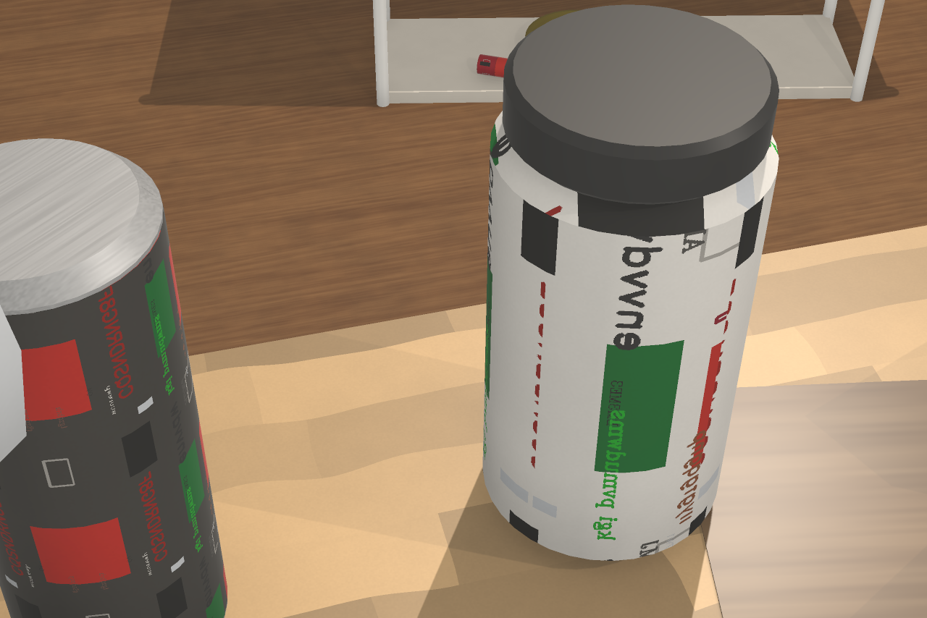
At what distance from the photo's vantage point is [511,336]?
1.132 feet

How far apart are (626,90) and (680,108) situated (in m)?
0.013

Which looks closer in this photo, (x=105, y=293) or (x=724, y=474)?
(x=105, y=293)

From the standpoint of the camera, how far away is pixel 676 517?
14.75 inches

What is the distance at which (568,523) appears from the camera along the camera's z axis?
372mm

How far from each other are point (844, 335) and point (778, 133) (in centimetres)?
146.0

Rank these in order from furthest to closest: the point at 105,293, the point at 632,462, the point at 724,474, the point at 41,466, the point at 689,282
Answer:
the point at 724,474, the point at 632,462, the point at 689,282, the point at 41,466, the point at 105,293

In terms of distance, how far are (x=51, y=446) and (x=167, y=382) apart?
0.027 metres

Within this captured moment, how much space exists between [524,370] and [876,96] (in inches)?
66.82

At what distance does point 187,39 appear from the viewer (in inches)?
79.68

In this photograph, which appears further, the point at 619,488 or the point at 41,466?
the point at 619,488

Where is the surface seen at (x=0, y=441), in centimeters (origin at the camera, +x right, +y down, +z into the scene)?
(-6.7, 1.9, 21.0)

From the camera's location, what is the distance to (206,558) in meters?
0.346

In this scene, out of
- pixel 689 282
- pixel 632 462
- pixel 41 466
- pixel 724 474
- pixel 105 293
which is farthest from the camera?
pixel 724 474

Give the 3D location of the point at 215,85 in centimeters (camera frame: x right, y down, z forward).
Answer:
(-33.2, -30.0, 194.0)

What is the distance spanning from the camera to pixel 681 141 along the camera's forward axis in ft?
0.975

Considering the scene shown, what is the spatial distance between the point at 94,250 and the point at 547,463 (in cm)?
13.6

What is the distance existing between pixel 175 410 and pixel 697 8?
74.25 inches

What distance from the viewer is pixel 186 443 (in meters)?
0.319

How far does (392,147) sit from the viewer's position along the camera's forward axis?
1.836m

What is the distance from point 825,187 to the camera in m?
1.782

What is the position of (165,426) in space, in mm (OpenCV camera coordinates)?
(-63, 25, 307)
